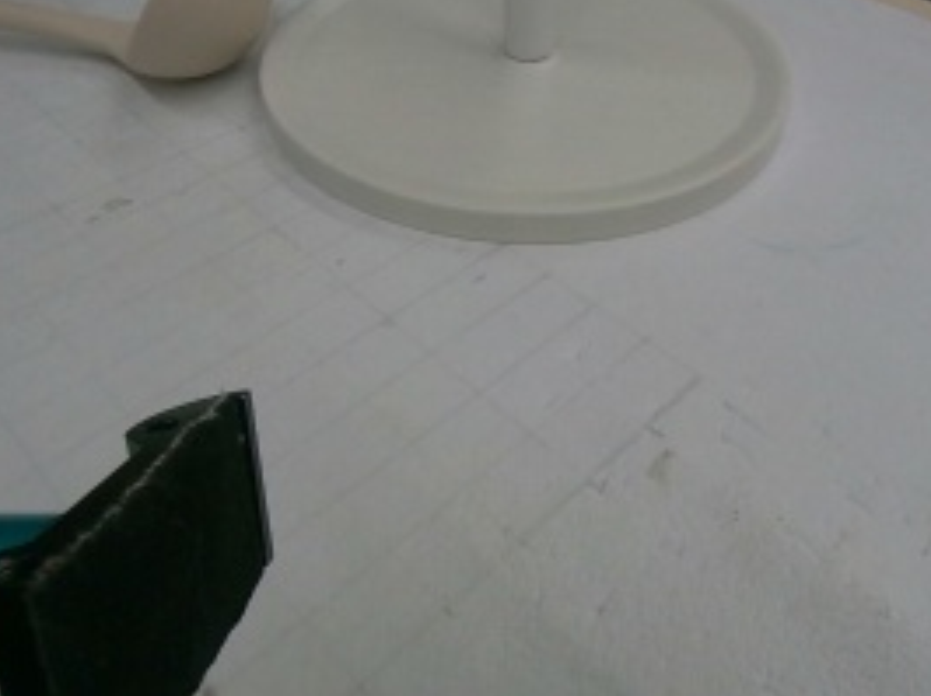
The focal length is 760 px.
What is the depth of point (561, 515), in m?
0.181
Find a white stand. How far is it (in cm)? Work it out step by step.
Position in the image: (530, 106)
Edges: (267, 106), (782, 106)
Apparent size = 782 - 267 = 515 px
Physical size ≈ 18.7 cm
Depth = focal length · physical size / apparent size = 760 · 18.7 / 515 = 27.6 cm
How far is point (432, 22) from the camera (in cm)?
31.6
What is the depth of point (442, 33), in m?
0.311
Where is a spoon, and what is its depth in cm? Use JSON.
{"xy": [197, 29], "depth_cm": 28.1}
